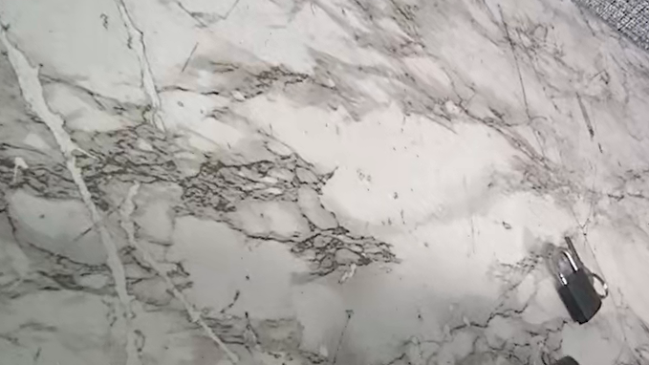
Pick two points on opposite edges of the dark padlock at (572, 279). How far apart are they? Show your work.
True span: about 5.0 cm
Edge pixels: (552, 253), (596, 312)
Span in the image = sqrt((596 - 552)^2 + (312 - 253)^2) = 74 px
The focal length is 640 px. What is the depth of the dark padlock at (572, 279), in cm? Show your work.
Depth = focal length * true span / span in the image = 640 * 5.0 / 74 = 43.2 cm
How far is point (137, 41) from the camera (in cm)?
28.6
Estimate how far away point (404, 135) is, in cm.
39.5
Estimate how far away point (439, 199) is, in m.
0.40
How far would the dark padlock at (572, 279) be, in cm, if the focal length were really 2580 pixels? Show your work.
Depth = focal length * true span / span in the image = 2580 * 5.0 / 74 = 174.3 cm
